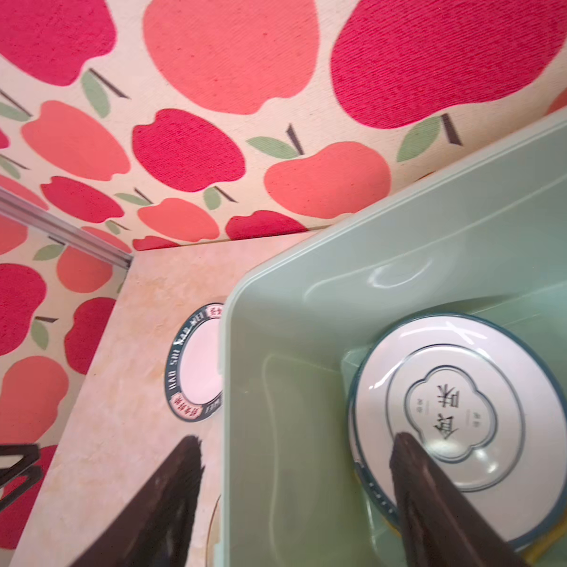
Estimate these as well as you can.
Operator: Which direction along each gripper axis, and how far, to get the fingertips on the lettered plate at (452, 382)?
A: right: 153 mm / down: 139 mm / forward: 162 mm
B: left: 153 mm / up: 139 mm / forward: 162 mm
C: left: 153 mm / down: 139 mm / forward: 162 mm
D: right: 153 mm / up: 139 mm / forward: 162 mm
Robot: A: right: 153 mm / down: 139 mm / forward: 162 mm
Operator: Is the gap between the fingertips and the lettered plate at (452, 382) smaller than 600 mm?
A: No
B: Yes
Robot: B: Yes
